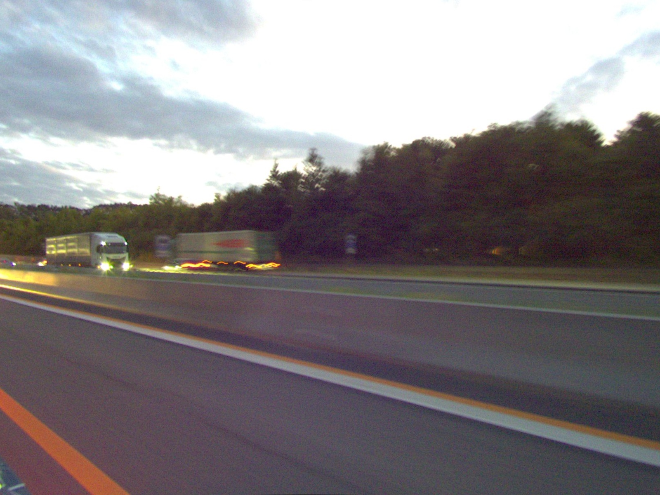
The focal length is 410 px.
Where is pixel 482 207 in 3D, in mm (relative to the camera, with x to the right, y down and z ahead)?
(12775, -3306, 35388)

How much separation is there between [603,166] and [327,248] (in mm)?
25231

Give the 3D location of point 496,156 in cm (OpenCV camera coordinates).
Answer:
(1584, -842, 3996)

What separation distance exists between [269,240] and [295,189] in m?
12.3

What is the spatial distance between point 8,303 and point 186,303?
780 cm

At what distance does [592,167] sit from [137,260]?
211ft

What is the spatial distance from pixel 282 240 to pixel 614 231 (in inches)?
992

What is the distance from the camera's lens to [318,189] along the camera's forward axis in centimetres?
4835

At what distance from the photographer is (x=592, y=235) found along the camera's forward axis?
29402 millimetres

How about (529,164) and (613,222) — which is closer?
(613,222)

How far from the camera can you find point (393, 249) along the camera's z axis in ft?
133

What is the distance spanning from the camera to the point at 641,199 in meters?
28.9

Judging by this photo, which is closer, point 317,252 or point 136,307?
point 136,307

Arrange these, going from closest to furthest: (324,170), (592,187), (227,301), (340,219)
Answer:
(227,301) → (592,187) → (340,219) → (324,170)

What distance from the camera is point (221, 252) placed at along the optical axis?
41058mm

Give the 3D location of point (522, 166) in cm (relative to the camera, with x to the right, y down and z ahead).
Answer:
(1604, -658, 3518)

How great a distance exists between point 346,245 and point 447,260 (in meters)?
10.7

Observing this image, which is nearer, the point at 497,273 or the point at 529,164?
the point at 497,273

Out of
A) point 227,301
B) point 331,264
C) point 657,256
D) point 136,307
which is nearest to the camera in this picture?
point 227,301

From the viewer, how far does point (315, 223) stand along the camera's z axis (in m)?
46.5

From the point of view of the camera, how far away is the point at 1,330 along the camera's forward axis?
314 inches

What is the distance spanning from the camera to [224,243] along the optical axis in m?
40.8

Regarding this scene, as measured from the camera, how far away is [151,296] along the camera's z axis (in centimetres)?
965
